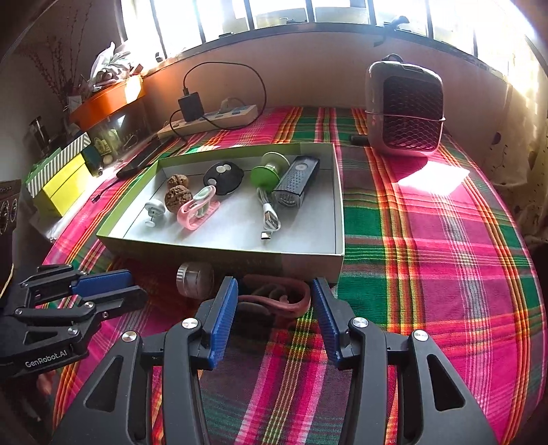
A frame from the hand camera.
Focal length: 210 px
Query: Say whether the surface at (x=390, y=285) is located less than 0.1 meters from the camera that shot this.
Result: no
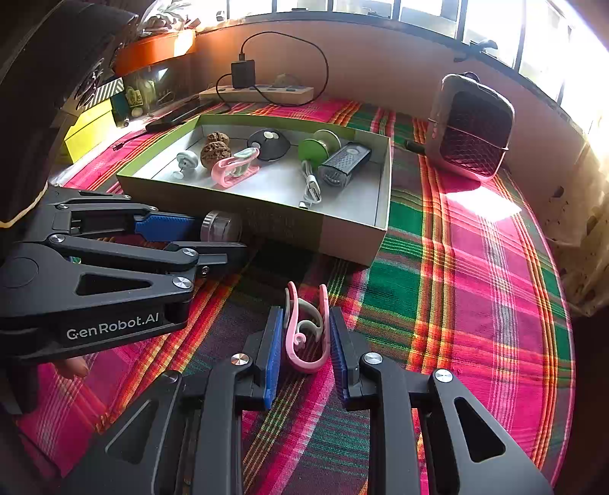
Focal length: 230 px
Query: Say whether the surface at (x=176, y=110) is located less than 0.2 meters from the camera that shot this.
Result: no
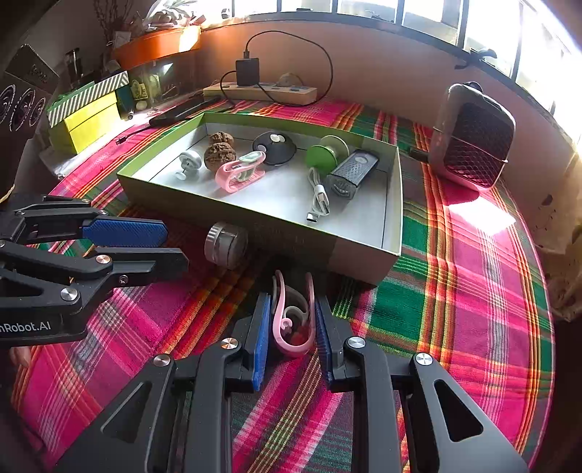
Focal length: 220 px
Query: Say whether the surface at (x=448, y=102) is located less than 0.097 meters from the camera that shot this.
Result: no
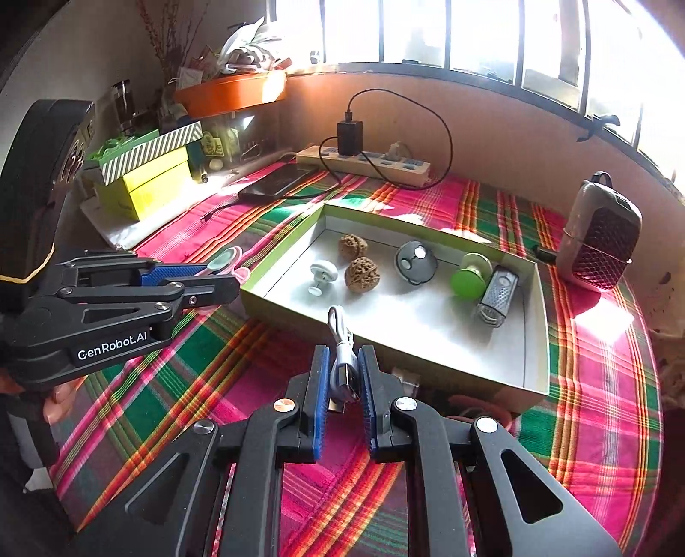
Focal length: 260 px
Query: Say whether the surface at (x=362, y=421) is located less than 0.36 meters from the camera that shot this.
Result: yes
